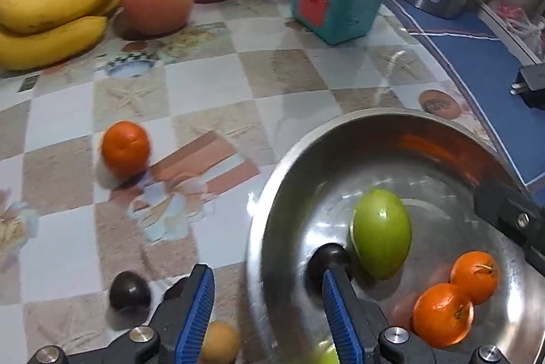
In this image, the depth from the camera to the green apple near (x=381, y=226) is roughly 177 millimetres.
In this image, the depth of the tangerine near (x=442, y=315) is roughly 157 millimetres.
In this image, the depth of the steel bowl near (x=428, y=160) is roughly 237 millimetres.
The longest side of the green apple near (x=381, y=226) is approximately 55 millimetres.
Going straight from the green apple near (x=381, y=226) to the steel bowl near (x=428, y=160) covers 98 millimetres.
